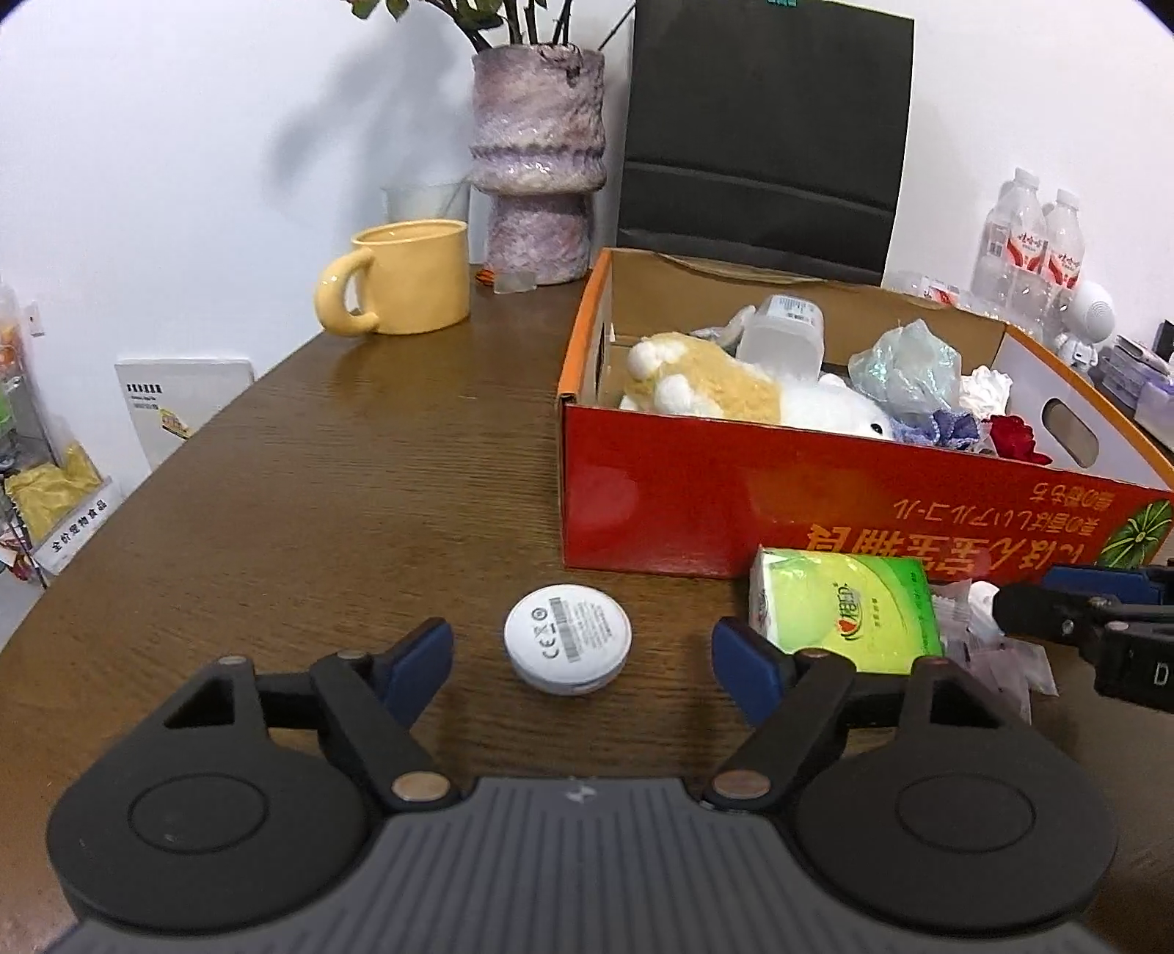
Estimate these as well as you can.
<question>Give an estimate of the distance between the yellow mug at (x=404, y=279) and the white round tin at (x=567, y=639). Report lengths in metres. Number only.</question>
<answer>0.316</answer>
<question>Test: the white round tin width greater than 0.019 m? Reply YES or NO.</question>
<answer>YES</answer>
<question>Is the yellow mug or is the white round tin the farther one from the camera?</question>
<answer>yellow mug</answer>
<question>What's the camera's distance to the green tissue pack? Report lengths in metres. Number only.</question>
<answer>0.161</answer>
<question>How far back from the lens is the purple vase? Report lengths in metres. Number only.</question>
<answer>0.441</answer>
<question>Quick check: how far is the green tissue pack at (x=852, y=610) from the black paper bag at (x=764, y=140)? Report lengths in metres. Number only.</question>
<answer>0.420</answer>
